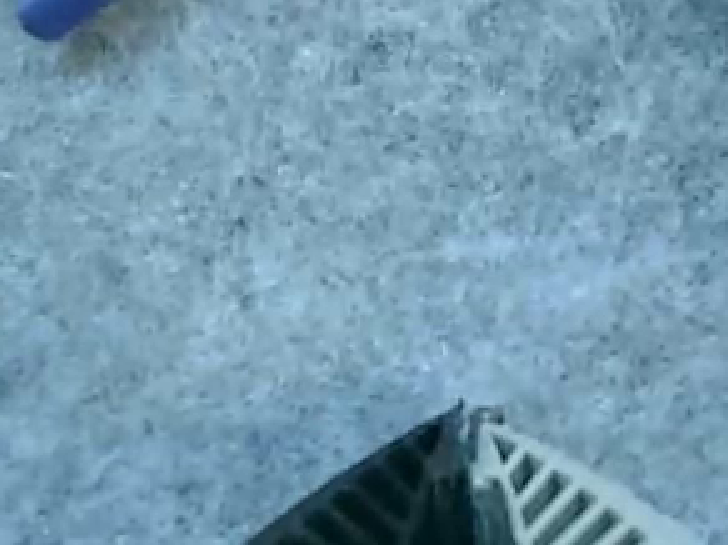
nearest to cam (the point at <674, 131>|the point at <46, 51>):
The point at <674, 131>.
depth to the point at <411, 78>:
13.7 cm.
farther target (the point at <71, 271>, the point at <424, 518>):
The point at <71, 271>.
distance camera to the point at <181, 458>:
14.3 cm.
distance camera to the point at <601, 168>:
12.9 cm.
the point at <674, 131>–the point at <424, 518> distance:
5.3 cm.
